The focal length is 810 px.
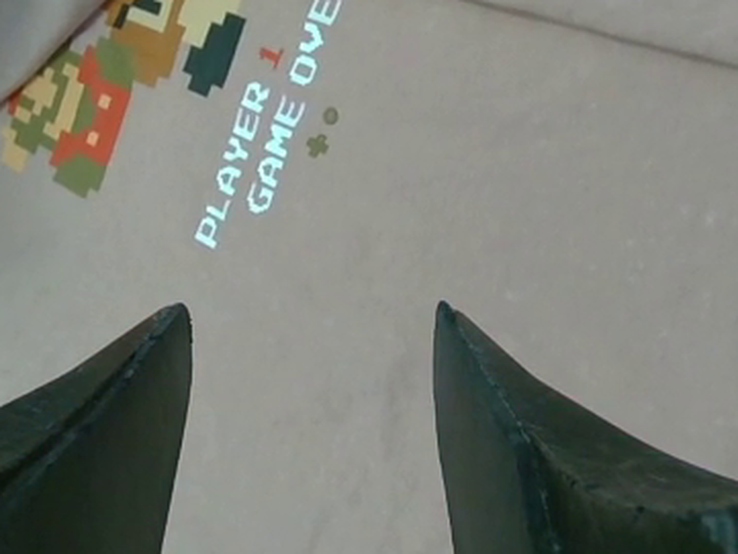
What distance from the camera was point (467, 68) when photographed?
0.315 meters

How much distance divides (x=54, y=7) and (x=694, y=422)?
366mm

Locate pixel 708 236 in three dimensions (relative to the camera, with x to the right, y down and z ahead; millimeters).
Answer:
(114, -14, 274)

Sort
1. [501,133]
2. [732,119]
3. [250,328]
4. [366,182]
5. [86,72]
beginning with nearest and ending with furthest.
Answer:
1. [732,119]
2. [501,133]
3. [366,182]
4. [250,328]
5. [86,72]

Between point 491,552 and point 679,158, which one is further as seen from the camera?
point 679,158

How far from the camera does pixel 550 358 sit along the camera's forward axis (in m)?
0.299

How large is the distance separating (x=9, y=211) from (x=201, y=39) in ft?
0.519

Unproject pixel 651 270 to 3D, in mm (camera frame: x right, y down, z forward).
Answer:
(97, -2, 283)

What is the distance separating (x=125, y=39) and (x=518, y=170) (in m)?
0.222

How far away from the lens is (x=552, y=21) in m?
0.299

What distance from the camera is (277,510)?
35.5cm

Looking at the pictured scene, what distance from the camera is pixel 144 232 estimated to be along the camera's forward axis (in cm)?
39.5

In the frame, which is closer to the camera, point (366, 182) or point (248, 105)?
point (366, 182)

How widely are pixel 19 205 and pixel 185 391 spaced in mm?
343

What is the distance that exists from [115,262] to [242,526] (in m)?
0.144

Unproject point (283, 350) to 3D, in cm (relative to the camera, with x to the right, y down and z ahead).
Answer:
(-3.8, 3.2, 35.5)

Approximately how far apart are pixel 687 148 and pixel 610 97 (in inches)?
1.29

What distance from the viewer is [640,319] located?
284 millimetres

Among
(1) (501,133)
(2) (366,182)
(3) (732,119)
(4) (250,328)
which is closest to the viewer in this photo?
(3) (732,119)

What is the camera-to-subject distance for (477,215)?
1.027 ft

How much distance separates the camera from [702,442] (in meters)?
0.275

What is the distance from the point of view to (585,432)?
0.091m

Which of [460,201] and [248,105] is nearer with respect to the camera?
[460,201]
